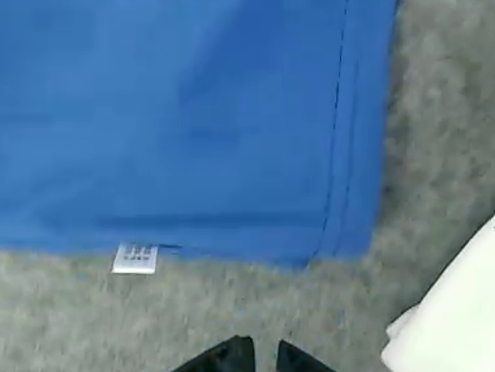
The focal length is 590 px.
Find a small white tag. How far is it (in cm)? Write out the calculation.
Pixel: (134, 259)
Edges: (115, 259), (156, 259)
Apparent size = 156 - 115 = 41 px
Physical size ~ 1.5 cm
Depth = focal length * physical size / apparent size = 590 * 1.5 / 41 = 21.6 cm
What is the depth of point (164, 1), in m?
0.199
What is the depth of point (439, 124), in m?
0.216
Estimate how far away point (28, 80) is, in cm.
20.4
